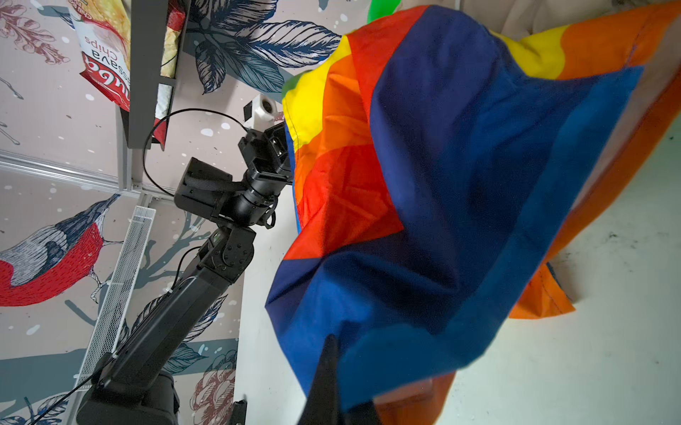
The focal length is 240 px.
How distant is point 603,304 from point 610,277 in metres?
0.020

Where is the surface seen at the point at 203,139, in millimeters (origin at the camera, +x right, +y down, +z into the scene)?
(-404, -194, 711)

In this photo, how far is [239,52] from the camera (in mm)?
515

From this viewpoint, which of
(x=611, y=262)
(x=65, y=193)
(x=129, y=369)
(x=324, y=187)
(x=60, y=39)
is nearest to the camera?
(x=324, y=187)

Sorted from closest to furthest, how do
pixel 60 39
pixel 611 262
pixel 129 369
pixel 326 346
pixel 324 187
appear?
pixel 326 346 < pixel 324 187 < pixel 611 262 < pixel 129 369 < pixel 60 39

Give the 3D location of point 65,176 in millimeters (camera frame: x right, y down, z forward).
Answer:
(-840, -94, 733)

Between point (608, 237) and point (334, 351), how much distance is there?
245 millimetres

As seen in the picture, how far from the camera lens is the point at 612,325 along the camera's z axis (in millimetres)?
181

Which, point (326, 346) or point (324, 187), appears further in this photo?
point (324, 187)

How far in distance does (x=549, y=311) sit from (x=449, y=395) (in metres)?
0.137

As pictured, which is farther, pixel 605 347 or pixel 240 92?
pixel 240 92

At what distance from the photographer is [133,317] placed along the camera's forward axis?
719 millimetres

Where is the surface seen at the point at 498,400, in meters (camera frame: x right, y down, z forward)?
(0.150, 0.169, 0.225)

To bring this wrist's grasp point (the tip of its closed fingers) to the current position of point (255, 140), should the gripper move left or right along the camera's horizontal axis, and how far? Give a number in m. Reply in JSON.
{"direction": "left", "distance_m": 0.111}

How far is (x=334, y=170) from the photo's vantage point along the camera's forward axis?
0.542ft

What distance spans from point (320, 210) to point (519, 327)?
8.65 inches

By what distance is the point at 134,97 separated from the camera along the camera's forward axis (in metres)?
0.391

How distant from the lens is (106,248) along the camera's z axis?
2.424 ft

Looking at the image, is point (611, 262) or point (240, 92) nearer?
point (611, 262)

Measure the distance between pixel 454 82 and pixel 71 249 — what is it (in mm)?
1025

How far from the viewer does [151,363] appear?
0.315 metres

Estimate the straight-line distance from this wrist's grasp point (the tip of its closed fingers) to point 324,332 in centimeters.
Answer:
1.5

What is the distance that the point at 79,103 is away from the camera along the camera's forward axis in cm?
57.7

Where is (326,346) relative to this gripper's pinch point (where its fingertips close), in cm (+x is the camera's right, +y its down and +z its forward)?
(-0.4, -0.5, -1.0)

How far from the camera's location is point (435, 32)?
18.2 cm

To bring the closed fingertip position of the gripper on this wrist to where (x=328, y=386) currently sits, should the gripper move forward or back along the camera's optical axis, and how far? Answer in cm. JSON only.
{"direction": "back", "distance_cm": 2.7}

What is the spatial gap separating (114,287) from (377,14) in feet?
3.023
